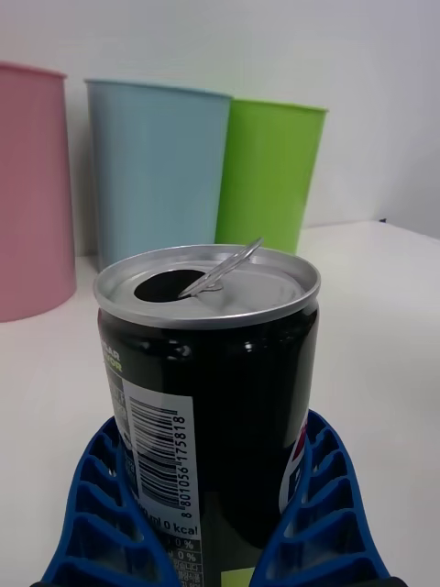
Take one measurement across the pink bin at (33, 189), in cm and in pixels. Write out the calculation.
Physical span ≈ 22.1 cm
Edge pixels: (38, 69), (38, 314)
Span in pixels = 314 − 69 = 245 px
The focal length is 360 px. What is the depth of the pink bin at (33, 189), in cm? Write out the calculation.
Distance from the camera = focal length × physical span ÷ span in pixels = 360 × 22.1 ÷ 245 = 32.5 cm
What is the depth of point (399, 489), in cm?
22.2
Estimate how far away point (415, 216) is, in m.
0.973
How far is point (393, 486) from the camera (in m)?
0.224
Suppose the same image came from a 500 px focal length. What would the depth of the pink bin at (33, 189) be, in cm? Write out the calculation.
Distance from the camera = focal length × physical span ÷ span in pixels = 500 × 22.1 ÷ 245 = 45.1 cm
